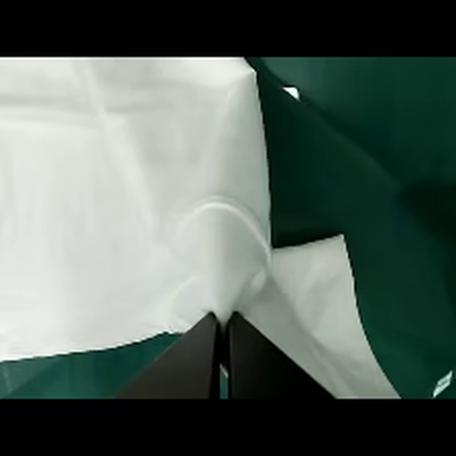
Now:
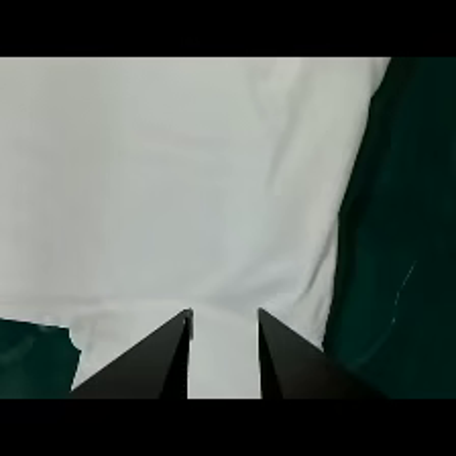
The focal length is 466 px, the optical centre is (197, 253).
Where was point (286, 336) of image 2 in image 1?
on the gripper
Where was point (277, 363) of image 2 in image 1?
on the gripper
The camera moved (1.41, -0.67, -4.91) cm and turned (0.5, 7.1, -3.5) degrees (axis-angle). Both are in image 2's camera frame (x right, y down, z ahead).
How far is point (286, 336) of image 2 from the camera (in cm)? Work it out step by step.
Same point in image 1: it moves with the camera, so can't triangulate
Depth ≈ 13.8 cm
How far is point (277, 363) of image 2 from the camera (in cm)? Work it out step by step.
Same point in image 1: it moves with the camera, so can't triangulate
Depth ≈ 12.6 cm
